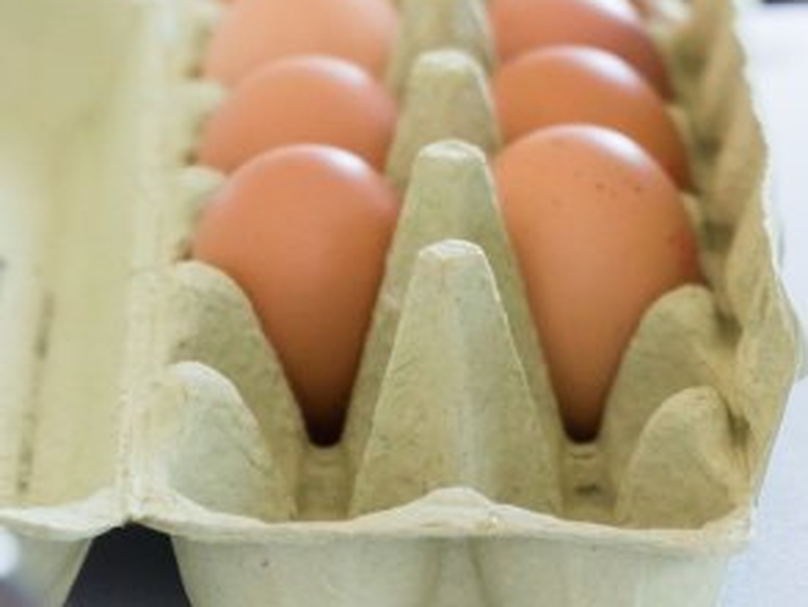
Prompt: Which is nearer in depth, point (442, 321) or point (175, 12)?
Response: point (442, 321)

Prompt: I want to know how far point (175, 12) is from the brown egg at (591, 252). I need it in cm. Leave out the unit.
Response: 18.0

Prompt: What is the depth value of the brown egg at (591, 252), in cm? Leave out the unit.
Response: 85.2

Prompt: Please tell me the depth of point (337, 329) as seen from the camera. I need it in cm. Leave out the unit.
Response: 85.3

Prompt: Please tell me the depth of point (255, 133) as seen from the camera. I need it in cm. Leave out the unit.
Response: 90.4

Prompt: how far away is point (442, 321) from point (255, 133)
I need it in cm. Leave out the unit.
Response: 11.7

